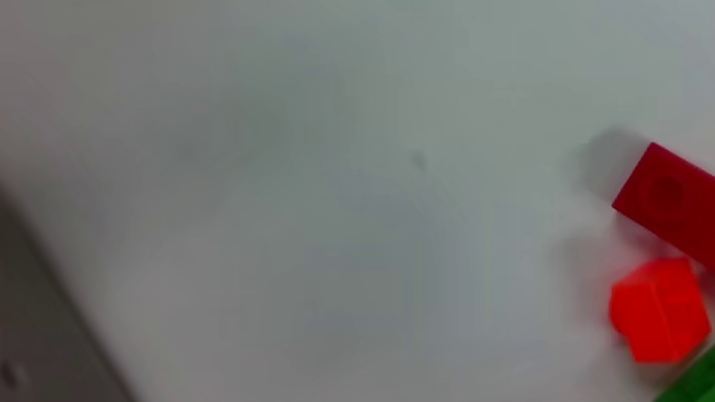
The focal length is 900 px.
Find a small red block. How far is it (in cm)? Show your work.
Pixel: (656, 305)
Edges: (640, 267), (679, 361)
Size in the image = sqrt((679 - 640)**2 + (361 - 267)**2) = 102 px
Real size ~ 1.9 cm
Distance = focal length * real size / size in the image = 900 * 1.9 / 102 = 16.8 cm
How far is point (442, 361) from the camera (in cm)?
19.1
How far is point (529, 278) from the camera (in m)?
0.19
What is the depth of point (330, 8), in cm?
19.2
